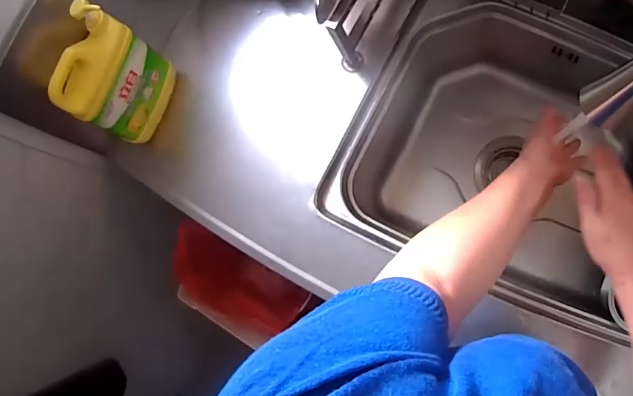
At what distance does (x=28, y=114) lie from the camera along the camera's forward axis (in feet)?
2.01

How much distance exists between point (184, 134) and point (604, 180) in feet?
2.02

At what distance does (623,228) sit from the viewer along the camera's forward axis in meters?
0.39

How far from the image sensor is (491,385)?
25.5 centimetres

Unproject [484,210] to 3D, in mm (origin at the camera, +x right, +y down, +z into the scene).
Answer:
(171, 15, 444)

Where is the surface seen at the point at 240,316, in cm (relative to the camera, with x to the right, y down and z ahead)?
(-16.3, 24.8, 91.7)

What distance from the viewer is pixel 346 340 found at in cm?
26.5

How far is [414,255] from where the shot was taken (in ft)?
1.38

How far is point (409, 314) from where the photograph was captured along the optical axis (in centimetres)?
30.8

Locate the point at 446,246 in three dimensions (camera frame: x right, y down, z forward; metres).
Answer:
(0.122, 0.048, 0.421)

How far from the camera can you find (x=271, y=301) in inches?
34.04

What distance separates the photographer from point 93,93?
55.6cm

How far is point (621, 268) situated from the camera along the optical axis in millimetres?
371
